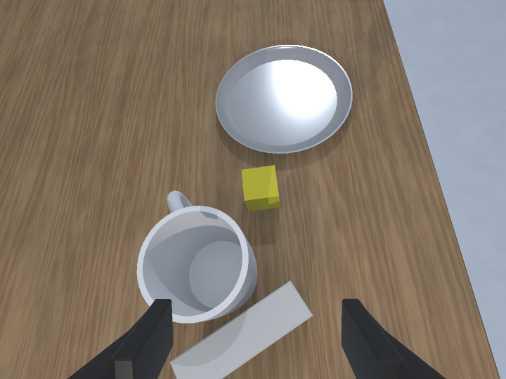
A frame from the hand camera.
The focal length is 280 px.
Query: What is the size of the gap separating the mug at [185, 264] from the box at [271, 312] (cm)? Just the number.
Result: 0.5
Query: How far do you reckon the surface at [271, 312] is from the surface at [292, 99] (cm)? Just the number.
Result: 22.6
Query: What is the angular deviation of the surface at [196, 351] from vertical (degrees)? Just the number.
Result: 90
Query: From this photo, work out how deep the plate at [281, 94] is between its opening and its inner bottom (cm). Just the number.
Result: 0.9
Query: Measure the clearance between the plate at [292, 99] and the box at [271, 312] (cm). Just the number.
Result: 12.4
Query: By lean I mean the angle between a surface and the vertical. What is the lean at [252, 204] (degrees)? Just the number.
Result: 0
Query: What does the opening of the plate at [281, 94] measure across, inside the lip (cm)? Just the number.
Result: 14.4
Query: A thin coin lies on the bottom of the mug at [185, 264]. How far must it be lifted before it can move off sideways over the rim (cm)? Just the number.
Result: 7.7
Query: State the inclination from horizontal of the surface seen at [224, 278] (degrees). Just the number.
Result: 0
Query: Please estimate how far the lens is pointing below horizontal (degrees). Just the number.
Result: 66
